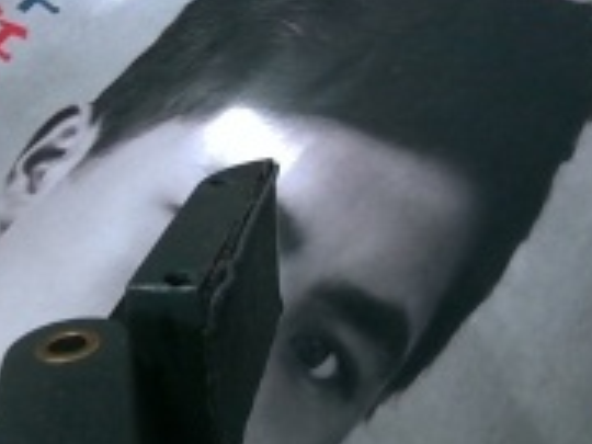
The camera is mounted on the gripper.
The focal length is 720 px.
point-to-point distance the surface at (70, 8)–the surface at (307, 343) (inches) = 4.7
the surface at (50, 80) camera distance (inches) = 6.6
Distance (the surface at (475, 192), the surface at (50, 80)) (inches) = 4.3
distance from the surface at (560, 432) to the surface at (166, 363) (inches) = 1.8
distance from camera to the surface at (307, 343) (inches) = 3.8
